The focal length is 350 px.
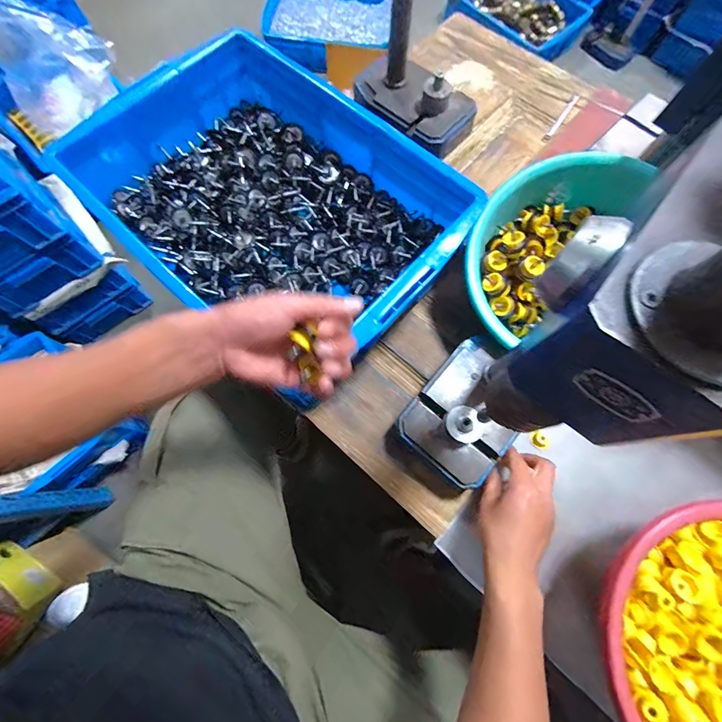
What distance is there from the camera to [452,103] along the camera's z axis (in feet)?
1.890

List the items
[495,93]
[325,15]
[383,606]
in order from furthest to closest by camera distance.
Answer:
[325,15]
[383,606]
[495,93]

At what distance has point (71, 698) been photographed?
13.00 inches

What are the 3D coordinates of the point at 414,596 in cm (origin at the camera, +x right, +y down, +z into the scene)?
(12.6, 55.2, 82.4)

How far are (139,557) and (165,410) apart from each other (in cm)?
18.5

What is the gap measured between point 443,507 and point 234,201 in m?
0.517

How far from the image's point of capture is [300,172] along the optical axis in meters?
0.544

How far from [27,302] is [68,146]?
0.576 m

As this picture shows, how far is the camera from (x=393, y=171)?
532 millimetres

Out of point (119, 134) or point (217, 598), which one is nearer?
point (217, 598)

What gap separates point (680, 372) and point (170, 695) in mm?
501

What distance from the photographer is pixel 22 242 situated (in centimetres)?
75.4

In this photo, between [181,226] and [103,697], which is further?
[181,226]

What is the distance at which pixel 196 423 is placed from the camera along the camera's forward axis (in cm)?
49.0

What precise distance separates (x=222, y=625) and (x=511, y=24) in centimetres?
211.2

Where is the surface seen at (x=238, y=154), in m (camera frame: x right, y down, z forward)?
(-0.187, -0.315, 0.536)

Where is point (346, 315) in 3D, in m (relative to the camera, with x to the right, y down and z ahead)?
(-0.012, -0.036, 0.280)

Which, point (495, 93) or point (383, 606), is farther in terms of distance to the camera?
point (383, 606)

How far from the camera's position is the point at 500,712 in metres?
0.290

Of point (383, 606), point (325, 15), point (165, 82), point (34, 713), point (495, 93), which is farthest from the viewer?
point (325, 15)

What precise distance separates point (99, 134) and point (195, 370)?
0.462 metres

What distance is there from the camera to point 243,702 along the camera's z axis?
0.358 metres

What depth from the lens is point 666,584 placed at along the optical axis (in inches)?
13.08
